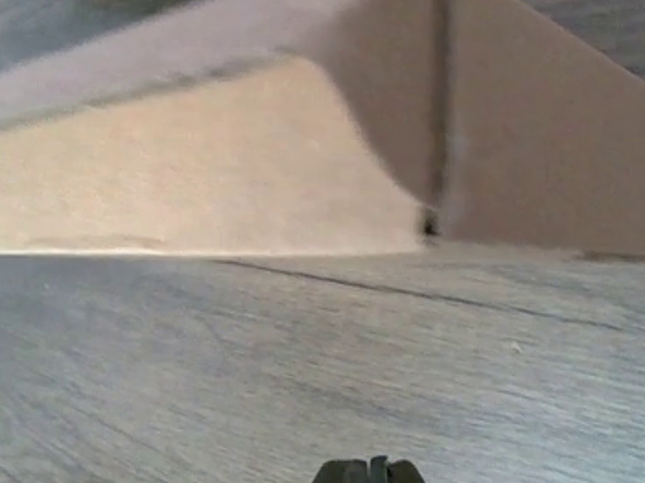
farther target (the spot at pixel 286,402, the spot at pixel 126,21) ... The spot at pixel 126,21.
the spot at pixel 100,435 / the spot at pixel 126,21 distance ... 19.7 centimeters.
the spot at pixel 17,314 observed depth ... 39.9 centimeters.
